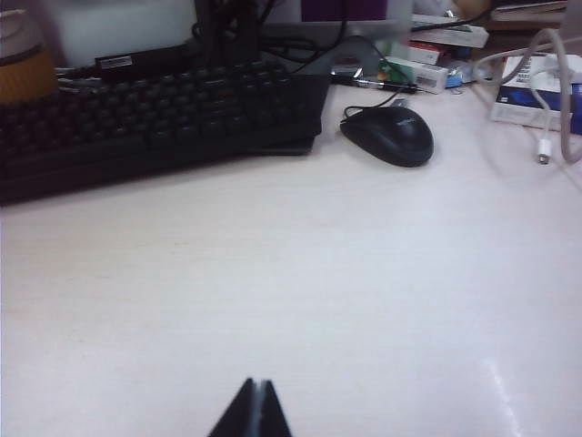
Relative to the camera, pixel (126,91) sits at a depth of 44 centimetres.
In the comparison between pixel (308,422) and pixel (503,68), the closer to the camera is pixel (308,422).
The depth of pixel (135,45) exceeds that of pixel (50,92) by 13 centimetres.
Of pixel (292,343) and pixel (415,26), the shallower in depth is pixel (292,343).
Measured in 3D, the distance from pixel (503,68) to pixel (126,91) is 47 centimetres.
